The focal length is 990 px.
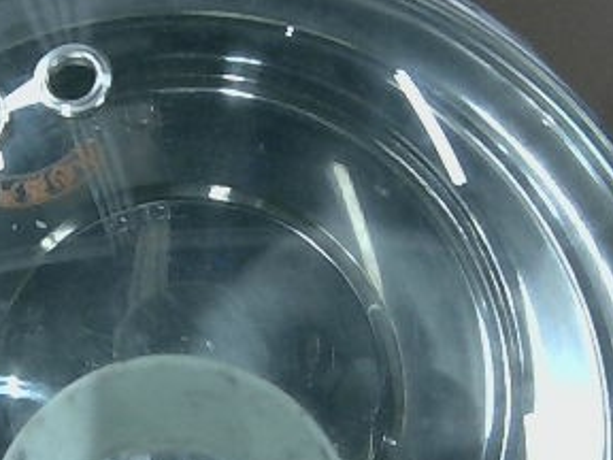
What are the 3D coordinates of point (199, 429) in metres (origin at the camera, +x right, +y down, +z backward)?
(-0.018, 0.034, -0.169)

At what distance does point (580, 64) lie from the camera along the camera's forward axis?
1.178 ft

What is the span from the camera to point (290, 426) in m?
0.18

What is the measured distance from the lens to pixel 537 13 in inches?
14.06

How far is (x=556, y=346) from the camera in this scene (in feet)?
0.76

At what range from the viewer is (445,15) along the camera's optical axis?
0.725 feet

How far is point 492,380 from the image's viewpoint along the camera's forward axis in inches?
9.34

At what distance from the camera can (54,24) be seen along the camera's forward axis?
0.22 m

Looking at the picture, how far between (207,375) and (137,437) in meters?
0.02

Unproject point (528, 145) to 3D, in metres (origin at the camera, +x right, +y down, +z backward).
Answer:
(0.047, -0.018, -0.222)

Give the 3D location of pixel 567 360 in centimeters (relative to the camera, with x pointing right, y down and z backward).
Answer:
(5.8, 3.0, -23.1)

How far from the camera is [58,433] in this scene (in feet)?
0.57

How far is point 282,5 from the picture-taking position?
219 mm
